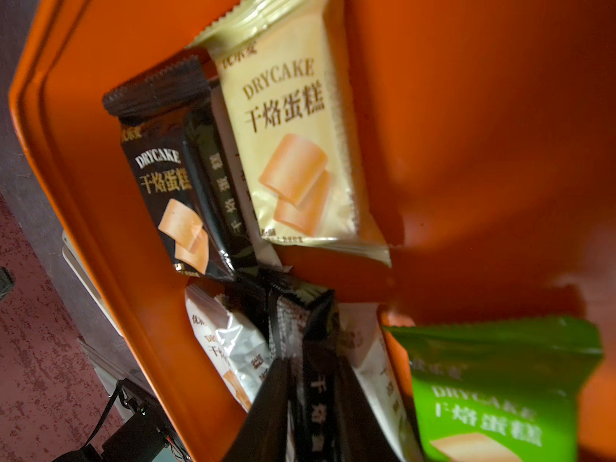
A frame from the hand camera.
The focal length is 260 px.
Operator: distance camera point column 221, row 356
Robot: 12.8 centimeters.
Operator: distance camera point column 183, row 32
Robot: 8.1 centimeters.
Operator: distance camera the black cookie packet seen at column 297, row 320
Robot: 8.9 centimeters.
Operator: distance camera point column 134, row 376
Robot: 40.7 centimeters.
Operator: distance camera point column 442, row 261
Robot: 8.8 centimeters.
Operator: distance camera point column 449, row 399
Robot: 8.8 centimeters.
